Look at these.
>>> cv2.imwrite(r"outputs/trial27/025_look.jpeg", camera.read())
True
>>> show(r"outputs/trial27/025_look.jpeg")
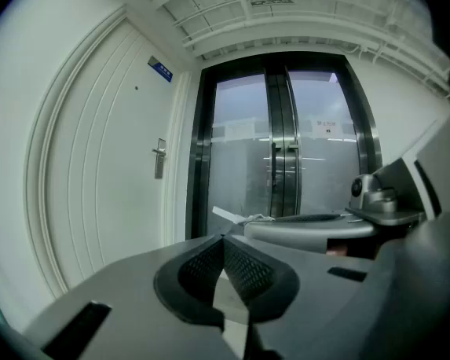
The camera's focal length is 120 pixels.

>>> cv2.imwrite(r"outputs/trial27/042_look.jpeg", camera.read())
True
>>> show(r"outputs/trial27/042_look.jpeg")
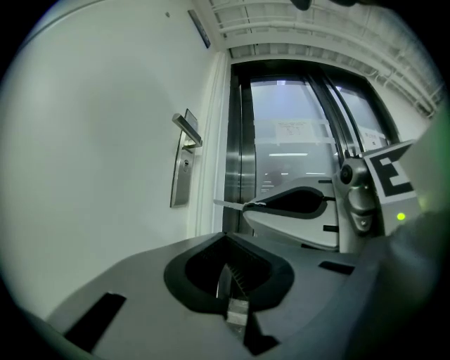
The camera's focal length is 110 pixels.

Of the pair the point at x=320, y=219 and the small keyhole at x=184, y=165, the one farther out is the small keyhole at x=184, y=165.
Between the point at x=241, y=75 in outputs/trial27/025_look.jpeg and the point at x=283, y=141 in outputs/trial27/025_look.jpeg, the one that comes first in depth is the point at x=283, y=141 in outputs/trial27/025_look.jpeg.
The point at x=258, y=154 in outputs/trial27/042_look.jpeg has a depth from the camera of 735 millimeters.
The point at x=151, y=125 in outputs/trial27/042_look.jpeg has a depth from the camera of 200 millimeters.
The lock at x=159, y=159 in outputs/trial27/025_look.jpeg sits 868 millimeters from the camera.
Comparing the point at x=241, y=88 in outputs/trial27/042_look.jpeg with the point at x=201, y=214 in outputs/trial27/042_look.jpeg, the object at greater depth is the point at x=241, y=88 in outputs/trial27/042_look.jpeg.
